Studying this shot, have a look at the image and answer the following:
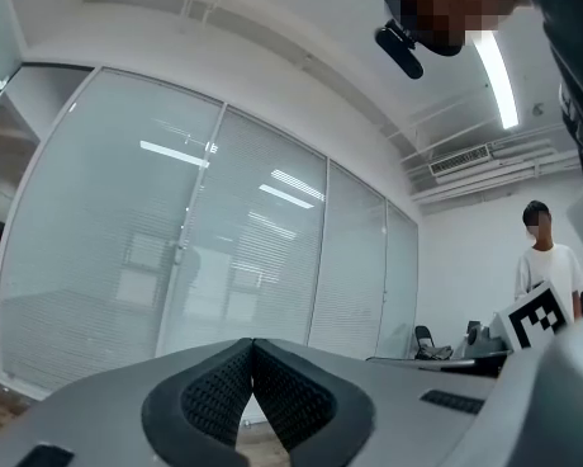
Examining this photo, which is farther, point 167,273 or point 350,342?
point 350,342

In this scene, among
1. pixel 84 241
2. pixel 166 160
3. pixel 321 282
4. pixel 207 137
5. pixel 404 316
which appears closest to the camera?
pixel 84 241

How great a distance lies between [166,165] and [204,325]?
41.49 inches

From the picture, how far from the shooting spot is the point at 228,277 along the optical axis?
1.15 meters

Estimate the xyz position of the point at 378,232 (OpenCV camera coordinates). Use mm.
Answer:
(1030, -14, 2253)

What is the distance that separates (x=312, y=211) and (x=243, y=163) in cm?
69.9

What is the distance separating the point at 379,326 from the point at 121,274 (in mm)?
2475

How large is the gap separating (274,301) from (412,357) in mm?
2720

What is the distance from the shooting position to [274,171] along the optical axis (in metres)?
1.52

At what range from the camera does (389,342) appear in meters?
2.15

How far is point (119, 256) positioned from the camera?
785 millimetres

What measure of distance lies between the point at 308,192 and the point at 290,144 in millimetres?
478

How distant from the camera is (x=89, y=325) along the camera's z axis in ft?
1.99

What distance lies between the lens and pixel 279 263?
4.569 ft

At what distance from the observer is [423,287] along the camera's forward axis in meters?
2.90

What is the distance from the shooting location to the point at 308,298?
4.909ft

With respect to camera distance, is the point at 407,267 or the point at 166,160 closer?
the point at 166,160

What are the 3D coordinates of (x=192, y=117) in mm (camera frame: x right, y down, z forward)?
(-695, -882, 1177)

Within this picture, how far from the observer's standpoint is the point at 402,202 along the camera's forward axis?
2.83m

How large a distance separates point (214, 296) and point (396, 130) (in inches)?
134.08

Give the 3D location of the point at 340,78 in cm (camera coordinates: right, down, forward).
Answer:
(72.7, -204.8, 220.8)

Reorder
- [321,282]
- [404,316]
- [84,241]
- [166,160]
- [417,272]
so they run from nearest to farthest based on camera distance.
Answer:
[84,241] → [166,160] → [321,282] → [404,316] → [417,272]
